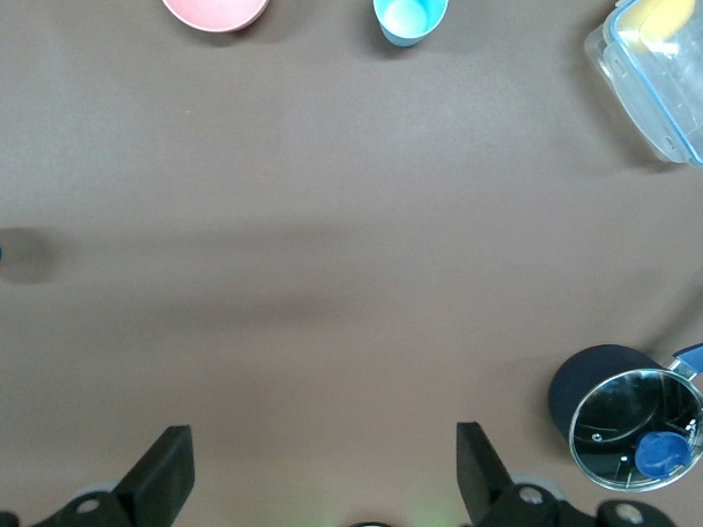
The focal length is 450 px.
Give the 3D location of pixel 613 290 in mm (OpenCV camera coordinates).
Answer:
(351, 36, 591)

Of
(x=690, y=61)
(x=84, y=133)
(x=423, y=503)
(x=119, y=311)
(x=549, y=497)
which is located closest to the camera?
(x=549, y=497)

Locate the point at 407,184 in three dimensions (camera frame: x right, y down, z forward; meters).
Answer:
(0.072, -0.101, 0.574)

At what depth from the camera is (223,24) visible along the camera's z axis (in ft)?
1.725

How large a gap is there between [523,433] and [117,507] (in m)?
0.649

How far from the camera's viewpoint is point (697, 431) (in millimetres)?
556

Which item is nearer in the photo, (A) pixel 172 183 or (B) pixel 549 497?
(B) pixel 549 497

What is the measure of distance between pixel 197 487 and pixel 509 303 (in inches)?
21.46

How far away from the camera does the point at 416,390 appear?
63.6 cm

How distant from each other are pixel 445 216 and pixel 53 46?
1.755 ft

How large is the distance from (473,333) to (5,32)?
0.709 metres

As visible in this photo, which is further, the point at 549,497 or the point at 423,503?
the point at 423,503

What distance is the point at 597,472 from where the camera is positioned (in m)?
0.569

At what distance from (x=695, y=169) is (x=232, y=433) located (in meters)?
0.723

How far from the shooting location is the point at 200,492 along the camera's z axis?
690 millimetres

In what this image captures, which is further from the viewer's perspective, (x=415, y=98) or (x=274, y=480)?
(x=274, y=480)

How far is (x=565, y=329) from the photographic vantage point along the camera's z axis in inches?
23.86

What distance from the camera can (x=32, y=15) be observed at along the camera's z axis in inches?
21.65

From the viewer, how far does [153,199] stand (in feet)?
1.946

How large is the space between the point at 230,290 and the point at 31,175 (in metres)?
0.302

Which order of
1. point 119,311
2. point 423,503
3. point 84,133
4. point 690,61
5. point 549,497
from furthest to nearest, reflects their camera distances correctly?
point 423,503 → point 119,311 → point 84,133 → point 690,61 → point 549,497

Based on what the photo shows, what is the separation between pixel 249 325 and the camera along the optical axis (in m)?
0.626

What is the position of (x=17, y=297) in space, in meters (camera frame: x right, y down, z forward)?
(-0.472, 0.048, 0.633)
